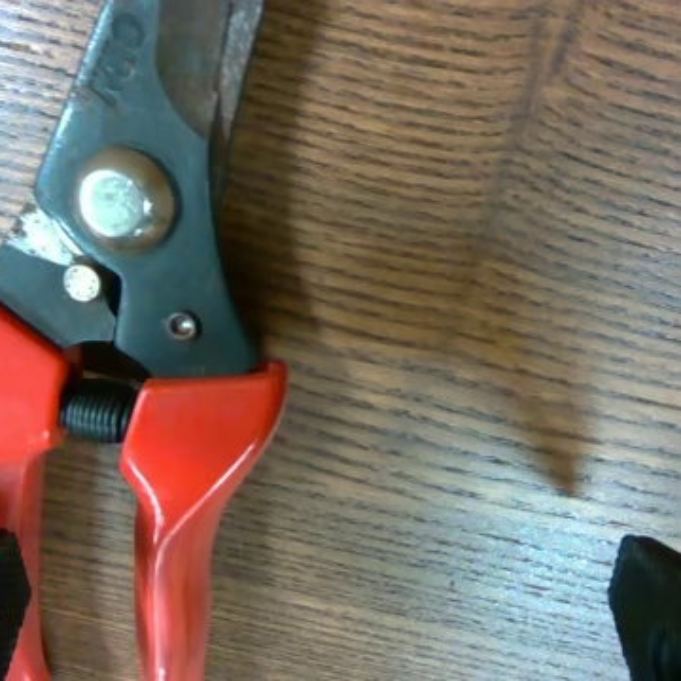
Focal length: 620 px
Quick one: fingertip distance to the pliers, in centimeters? about 4.7 cm
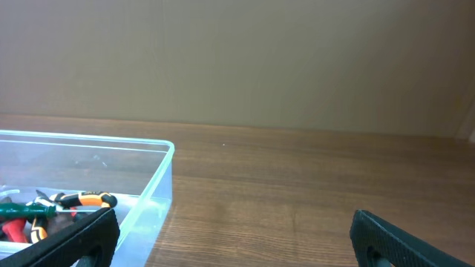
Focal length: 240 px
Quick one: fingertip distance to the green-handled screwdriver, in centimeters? about 34.5 cm
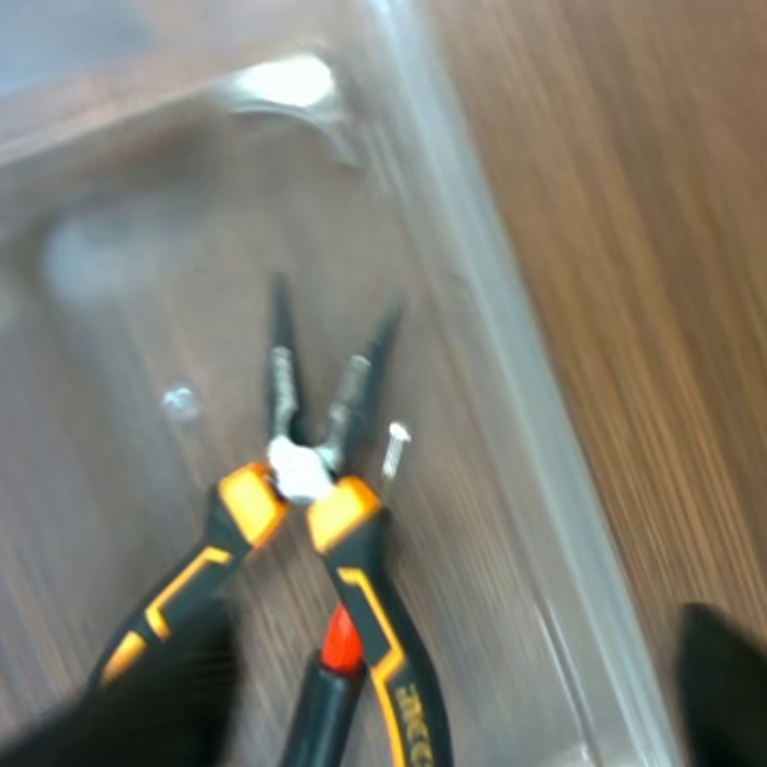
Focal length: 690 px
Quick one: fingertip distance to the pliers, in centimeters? about 10.3 cm
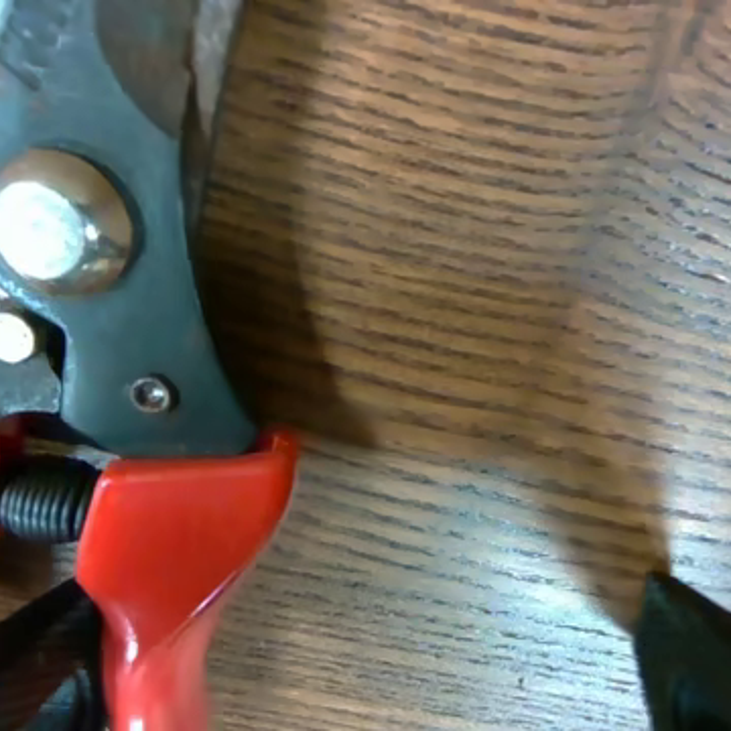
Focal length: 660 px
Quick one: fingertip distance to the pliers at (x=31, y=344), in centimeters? about 5.9 cm
